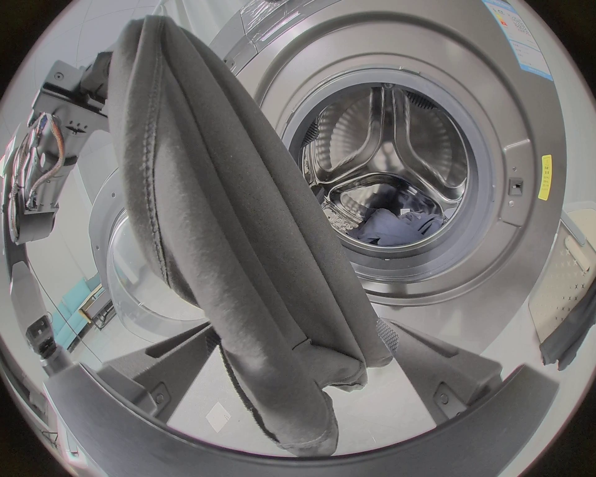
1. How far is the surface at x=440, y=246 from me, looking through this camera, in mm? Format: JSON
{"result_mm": 220}
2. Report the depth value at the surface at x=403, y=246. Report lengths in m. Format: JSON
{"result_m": 0.298}
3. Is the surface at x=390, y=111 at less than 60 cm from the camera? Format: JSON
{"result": true}
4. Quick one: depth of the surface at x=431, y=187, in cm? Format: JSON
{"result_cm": 36.8}
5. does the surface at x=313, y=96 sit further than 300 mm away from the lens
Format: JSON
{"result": false}
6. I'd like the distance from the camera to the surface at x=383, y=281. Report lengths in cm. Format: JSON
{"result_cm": 28.0}
